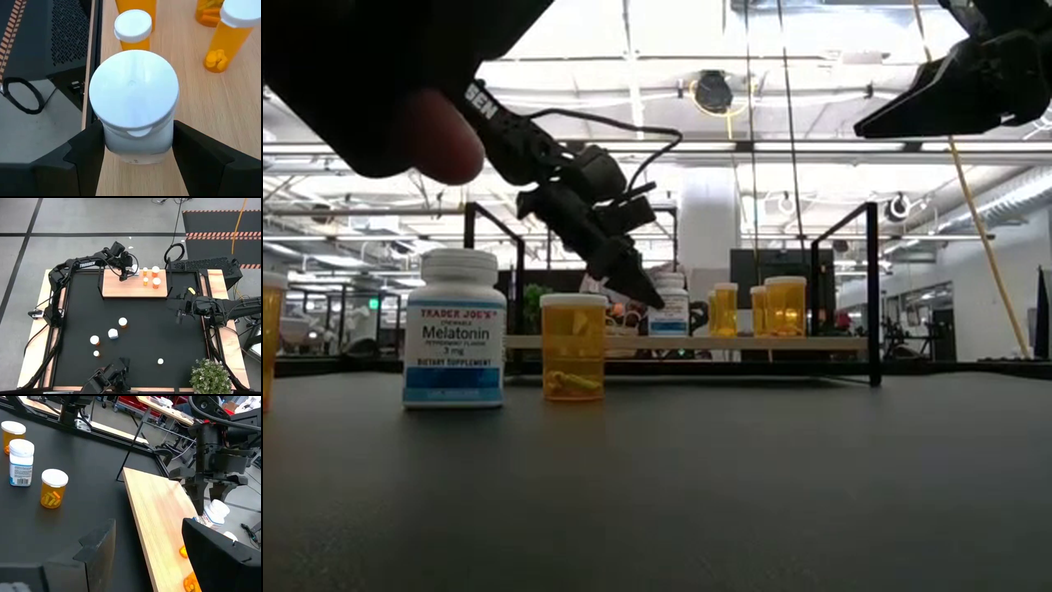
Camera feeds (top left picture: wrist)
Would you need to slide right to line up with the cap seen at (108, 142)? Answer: nope
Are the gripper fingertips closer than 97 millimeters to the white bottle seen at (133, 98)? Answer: yep
